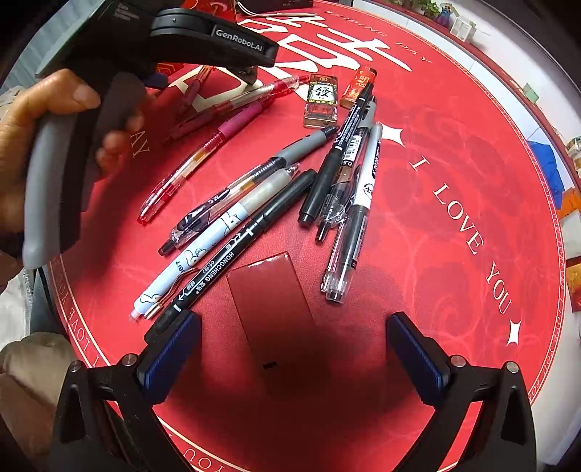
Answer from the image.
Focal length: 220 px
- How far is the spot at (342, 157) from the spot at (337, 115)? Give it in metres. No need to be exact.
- 0.05 metres
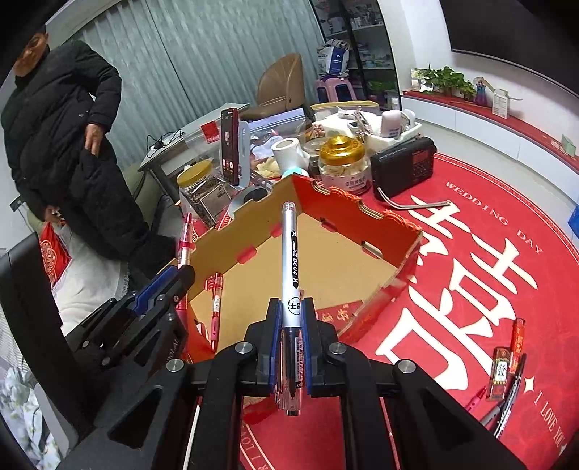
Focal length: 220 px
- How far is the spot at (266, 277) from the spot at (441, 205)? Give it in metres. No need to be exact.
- 0.34 metres
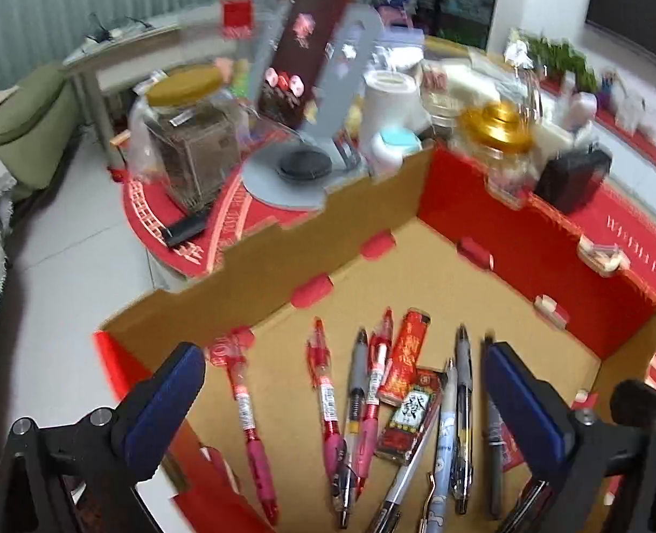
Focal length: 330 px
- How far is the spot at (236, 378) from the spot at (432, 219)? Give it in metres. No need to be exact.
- 0.23 metres
